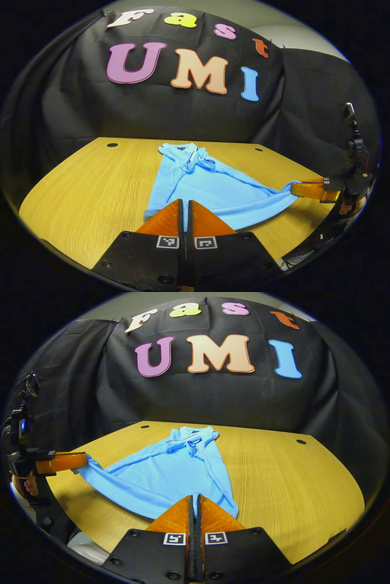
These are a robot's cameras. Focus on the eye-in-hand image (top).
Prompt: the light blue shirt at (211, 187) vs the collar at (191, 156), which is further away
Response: the collar

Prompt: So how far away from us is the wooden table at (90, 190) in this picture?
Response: 0.211m

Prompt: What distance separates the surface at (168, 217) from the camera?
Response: 0.103m

